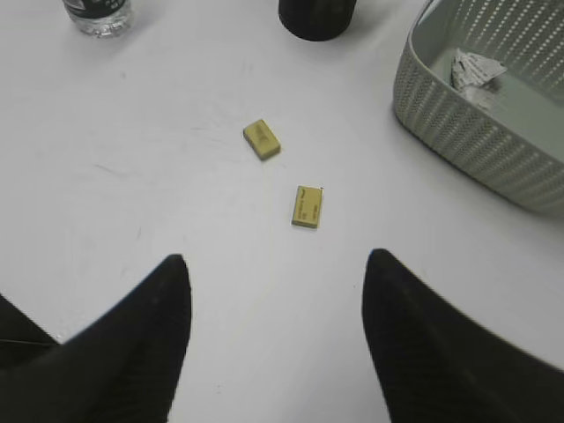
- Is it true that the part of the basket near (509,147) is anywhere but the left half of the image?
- yes
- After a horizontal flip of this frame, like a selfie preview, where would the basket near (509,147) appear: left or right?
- left
